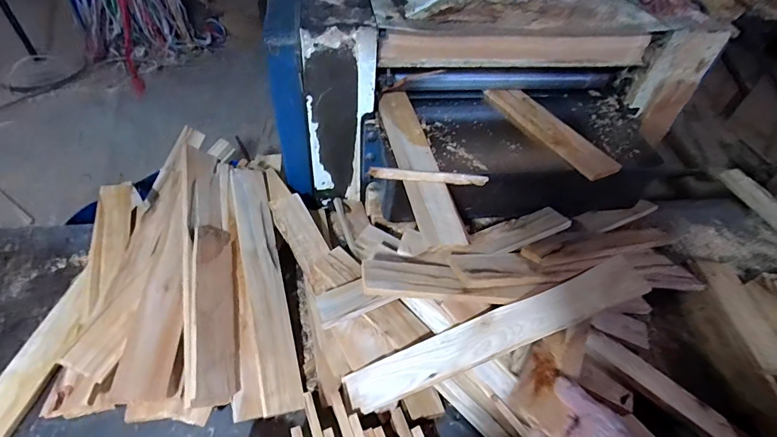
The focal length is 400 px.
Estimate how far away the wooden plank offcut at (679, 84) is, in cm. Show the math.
Edge pixels: (726, 30), (650, 144)
True size ~ 28.6 cm
Size in the image = sqrt((726 - 650)**2 + (144 - 30)**2) = 137 px
Distance from the camera = focal length * true size / size in the image = 400 * 28.6 / 137 = 83.5 cm
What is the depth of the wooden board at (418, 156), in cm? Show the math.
Edge pixels: (388, 93), (449, 246)
True size ~ 29.3 cm
Size in the image = sqrt((449 - 388)**2 + (246 - 93)**2) = 165 px
Distance from the camera = focal length * true size / size in the image = 400 * 29.3 / 165 = 71.0 cm
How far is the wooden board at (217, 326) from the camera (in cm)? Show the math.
Edge pixels: (216, 227), (213, 405)
True size ~ 29.3 cm
Size in the image = sqrt((216 - 213)**2 + (405 - 227)**2) = 178 px
Distance from the camera = focal length * true size / size in the image = 400 * 29.3 / 178 = 65.8 cm
